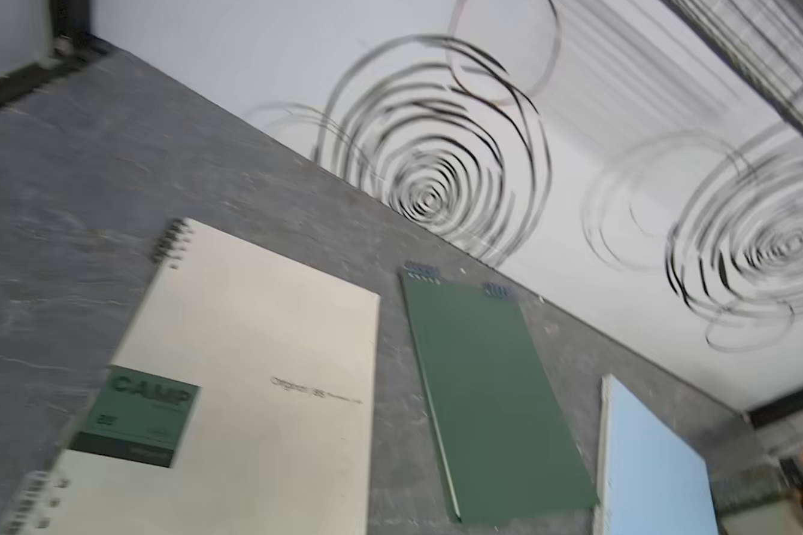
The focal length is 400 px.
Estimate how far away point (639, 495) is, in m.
0.46
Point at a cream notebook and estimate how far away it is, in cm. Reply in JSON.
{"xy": [247, 326], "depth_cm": 32.3}
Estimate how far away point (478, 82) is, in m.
0.47
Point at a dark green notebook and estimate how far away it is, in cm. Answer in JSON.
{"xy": [514, 471], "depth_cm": 38.9}
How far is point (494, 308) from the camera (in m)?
0.52
